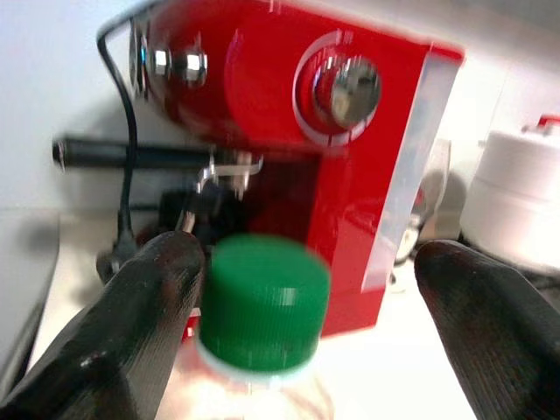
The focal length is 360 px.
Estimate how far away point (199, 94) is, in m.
0.22
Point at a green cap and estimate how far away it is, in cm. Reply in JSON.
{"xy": [262, 299], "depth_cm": 7.9}
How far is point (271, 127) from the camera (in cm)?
23.3
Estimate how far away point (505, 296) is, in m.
0.07
